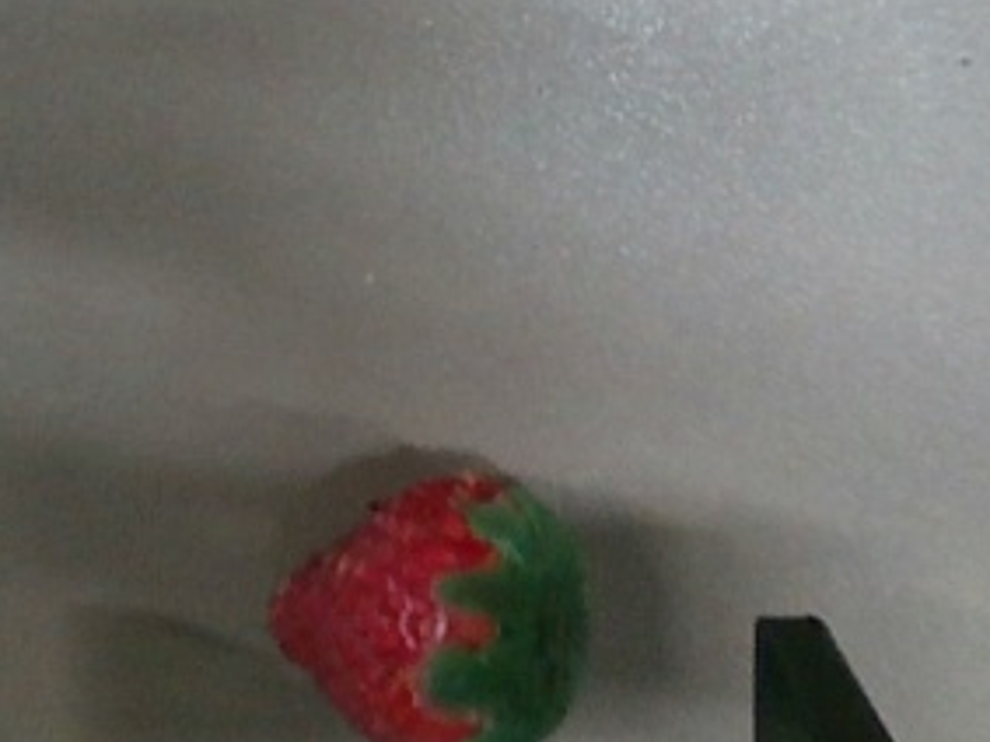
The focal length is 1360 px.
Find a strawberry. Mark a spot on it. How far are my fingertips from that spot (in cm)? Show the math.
Where the fingertips would meet: at (364, 687), depth ≈ 16.4 cm
Strawberry: at (432, 624), depth ≈ 14.9 cm
Ahead = object depth - fingertip depth = 14.9 - 16.4 = -1.5 cm
Right of the fingertips ≈ 0.8 cm
Down from the fingertips ≈ -1.2 cm
Total distance = √(ahead² + right² + down²) = √((-1.5)² + 0.8² + (-1.2)²) = 2.1 cm
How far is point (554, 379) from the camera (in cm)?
16.0
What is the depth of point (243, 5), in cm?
15.2
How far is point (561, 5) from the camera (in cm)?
15.4
